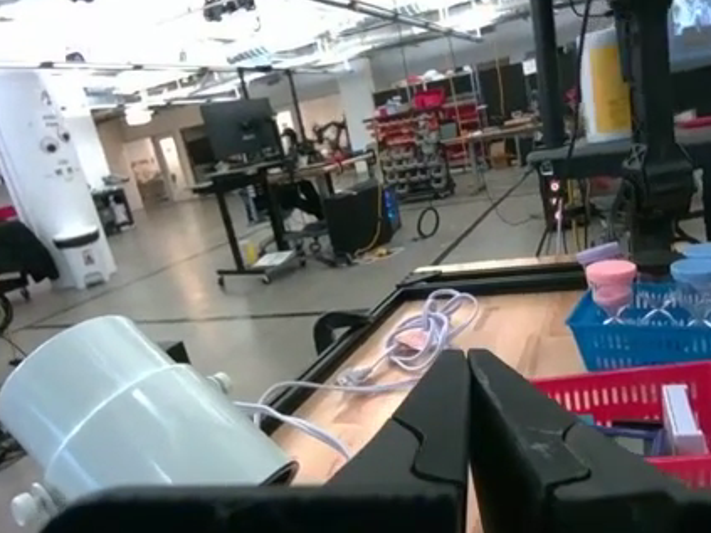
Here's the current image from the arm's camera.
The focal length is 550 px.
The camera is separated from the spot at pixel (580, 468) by 0.059 m.
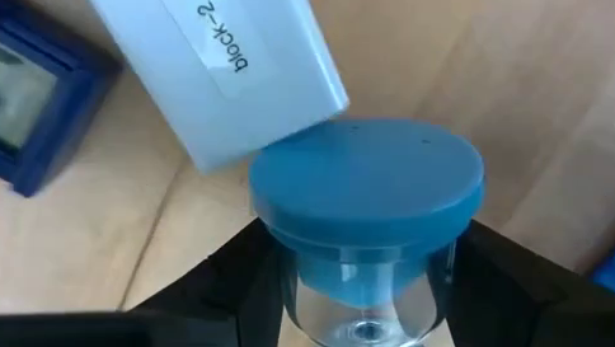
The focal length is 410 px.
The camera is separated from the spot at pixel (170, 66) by 0.080 m.
